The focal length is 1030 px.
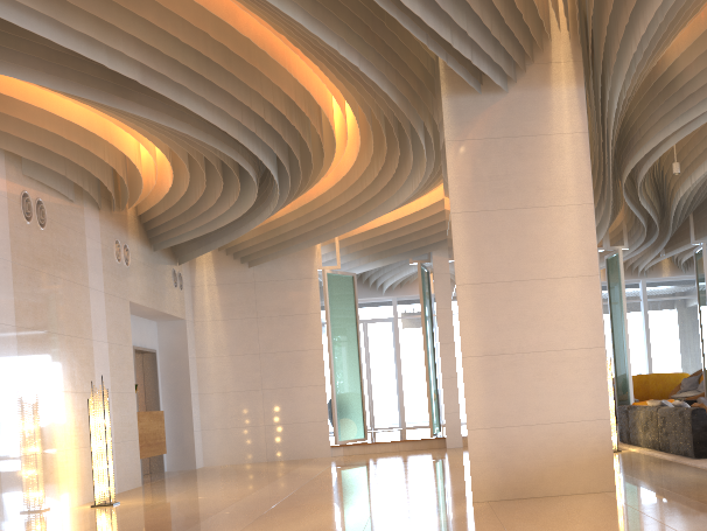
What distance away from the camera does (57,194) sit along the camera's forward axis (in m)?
12.5

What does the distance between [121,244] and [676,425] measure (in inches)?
313

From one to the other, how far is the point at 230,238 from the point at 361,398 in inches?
193

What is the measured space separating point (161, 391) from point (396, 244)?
484cm

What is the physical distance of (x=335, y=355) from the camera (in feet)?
62.2

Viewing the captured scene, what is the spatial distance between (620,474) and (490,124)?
12.5 ft

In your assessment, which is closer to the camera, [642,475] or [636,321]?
[642,475]

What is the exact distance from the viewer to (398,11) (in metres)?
7.29

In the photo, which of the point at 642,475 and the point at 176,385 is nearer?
the point at 642,475

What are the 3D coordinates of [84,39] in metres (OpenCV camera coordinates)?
(-1.87, -1.57, 7.73)

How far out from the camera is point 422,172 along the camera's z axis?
12175 mm

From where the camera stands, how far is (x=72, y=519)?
404 inches

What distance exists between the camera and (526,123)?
29.7 feet

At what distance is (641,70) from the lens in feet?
30.1

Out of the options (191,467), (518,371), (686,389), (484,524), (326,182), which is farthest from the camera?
(686,389)

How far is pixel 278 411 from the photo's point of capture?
61.4 ft

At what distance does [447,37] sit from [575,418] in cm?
334

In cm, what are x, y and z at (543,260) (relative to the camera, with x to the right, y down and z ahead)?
(163, -5, 887)

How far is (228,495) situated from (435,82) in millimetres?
5095

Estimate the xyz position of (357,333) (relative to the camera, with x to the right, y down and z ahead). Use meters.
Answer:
(0.08, 1.28, 19.66)

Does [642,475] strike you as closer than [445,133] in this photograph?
No

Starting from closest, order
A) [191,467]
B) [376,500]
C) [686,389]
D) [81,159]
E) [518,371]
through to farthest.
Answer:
[518,371] → [376,500] → [81,159] → [191,467] → [686,389]

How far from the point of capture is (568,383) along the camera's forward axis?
8.73 m
